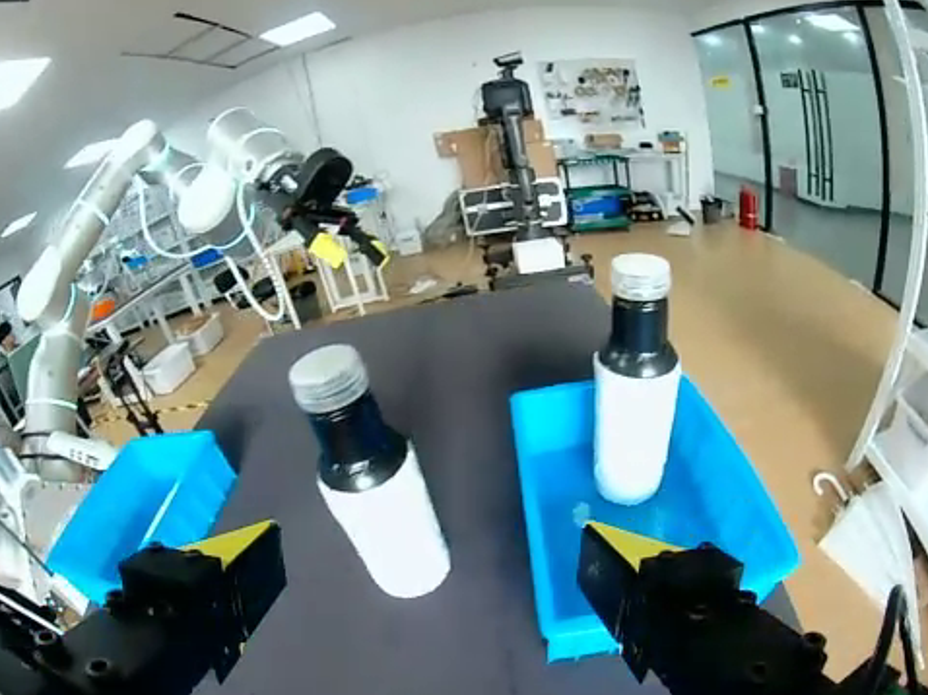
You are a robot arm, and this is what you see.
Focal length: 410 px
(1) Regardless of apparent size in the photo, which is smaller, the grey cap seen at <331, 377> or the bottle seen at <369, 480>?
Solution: grey cap
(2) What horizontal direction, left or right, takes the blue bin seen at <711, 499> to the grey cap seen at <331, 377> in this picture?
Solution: left
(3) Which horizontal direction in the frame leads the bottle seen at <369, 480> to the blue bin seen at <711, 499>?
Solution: right
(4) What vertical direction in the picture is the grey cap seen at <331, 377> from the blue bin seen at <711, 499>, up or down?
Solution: up
